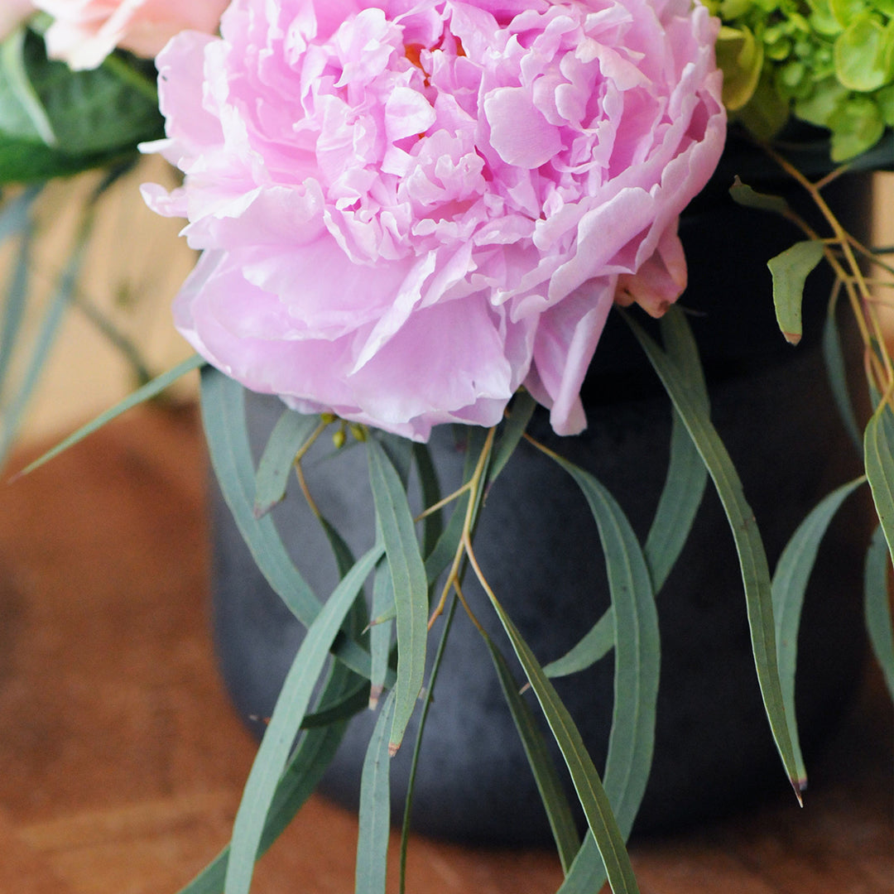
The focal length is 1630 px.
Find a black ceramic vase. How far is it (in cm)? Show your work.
Pixel: (574, 580)
Edge pixels: (324, 777), (865, 204)
Size in the image = √((865 − 324)² + (777 − 204)²) = 788 px
True size ≈ 20.9 cm
Depth = focal length × true size / size in the image = 1630 × 20.9 / 788 = 43.2 cm
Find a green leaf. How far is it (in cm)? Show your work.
Pixel: (742, 544)
Edge pixels: (670, 311), (800, 797)
Size in the image = √((800 − 670)² + (797 − 311)²) = 503 px
True size ≈ 10.7 cm
Depth = focal length × true size / size in the image = 1630 × 10.7 / 503 = 34.7 cm
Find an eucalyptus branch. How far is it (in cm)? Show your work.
Pixel: (466, 531)
Edge pixels: (430, 627), (491, 429)
Size in the image = √((491 − 430)² + (627 − 429)²) = 207 px
True size ≈ 4.6 cm
Depth = focal length × true size / size in the image = 1630 × 4.6 / 207 = 36.2 cm
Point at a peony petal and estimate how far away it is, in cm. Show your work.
Pixel: (520, 129)
Edge pixels: (492, 91), (545, 164)
Size in the image = √((545 − 492)² + (164 − 91)²) = 90 px
True size ≈ 1.8 cm
Depth = focal length × true size / size in the image = 1630 × 1.8 / 90 = 32.6 cm
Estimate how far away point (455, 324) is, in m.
0.345
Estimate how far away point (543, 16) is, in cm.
32.7
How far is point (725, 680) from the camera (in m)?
0.435
